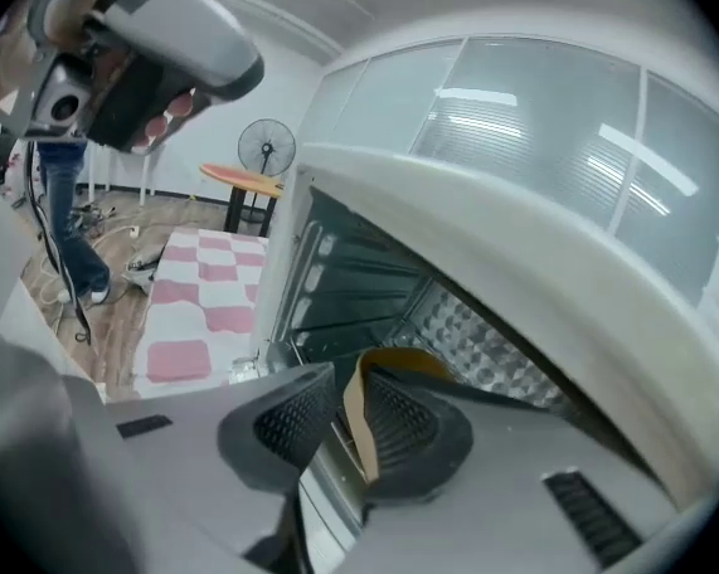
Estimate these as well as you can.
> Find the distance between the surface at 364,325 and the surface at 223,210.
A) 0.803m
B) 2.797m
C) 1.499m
B
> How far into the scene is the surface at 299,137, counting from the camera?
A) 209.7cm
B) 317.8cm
A
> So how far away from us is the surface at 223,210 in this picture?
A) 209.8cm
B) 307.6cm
A
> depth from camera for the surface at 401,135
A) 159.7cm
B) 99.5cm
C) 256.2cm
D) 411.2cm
B
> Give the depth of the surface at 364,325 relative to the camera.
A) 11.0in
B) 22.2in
A
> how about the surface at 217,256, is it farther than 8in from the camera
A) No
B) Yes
B
